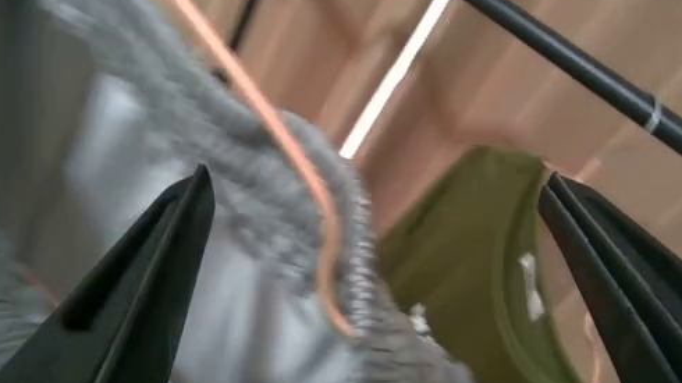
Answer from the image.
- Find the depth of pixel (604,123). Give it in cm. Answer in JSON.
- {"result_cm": 50.3}
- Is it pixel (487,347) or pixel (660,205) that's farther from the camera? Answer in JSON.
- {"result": "pixel (660,205)"}
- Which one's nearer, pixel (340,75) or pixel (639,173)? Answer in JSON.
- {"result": "pixel (639,173)"}
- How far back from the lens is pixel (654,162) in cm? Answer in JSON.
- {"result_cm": 48.6}
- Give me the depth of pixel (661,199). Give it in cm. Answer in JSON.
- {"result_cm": 49.2}
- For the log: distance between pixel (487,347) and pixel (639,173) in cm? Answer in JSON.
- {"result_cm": 27.7}
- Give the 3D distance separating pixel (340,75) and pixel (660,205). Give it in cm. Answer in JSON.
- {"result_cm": 44.8}
